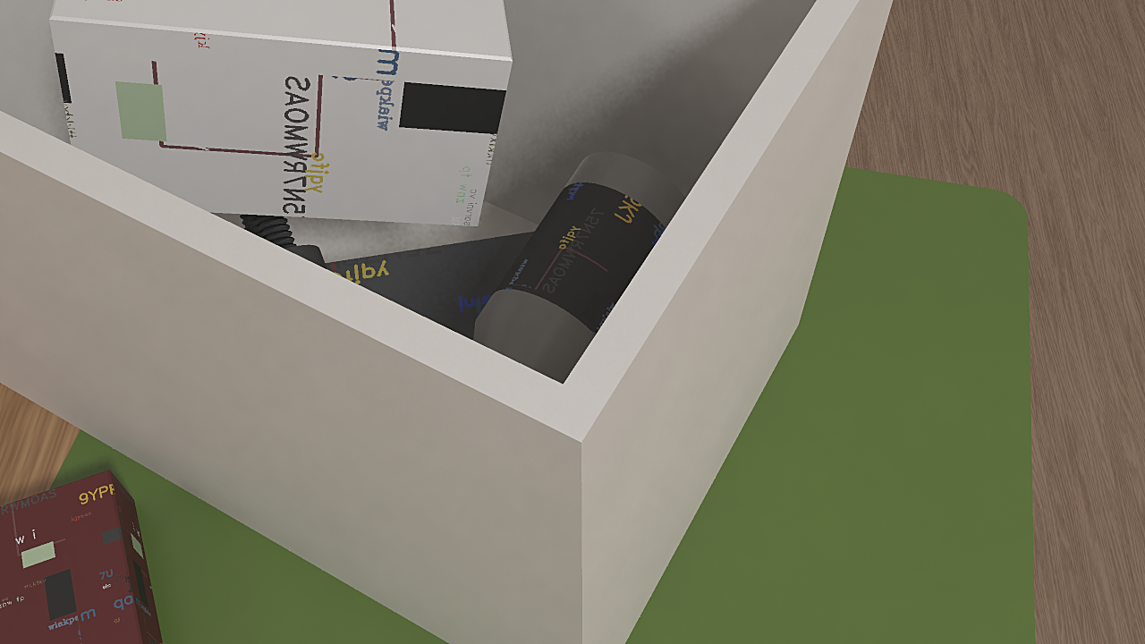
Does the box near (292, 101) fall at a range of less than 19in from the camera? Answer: yes
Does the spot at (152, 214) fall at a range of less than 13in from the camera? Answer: yes
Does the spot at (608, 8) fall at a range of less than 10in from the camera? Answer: no
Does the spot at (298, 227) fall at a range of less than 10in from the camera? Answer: no
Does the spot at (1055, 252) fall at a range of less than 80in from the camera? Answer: yes
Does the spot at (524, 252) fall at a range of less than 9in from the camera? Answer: no
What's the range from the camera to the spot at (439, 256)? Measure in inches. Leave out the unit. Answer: 16.9
